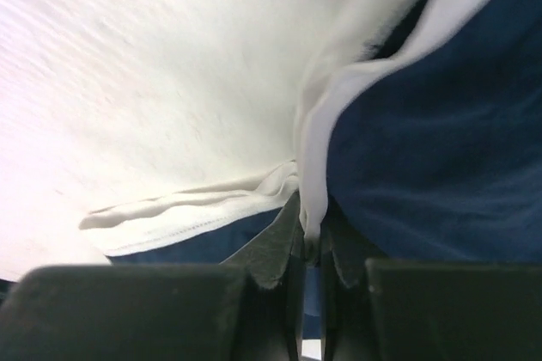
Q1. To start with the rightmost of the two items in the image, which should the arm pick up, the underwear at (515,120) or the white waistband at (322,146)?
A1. The underwear

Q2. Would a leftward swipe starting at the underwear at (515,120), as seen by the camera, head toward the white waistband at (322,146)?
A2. Yes

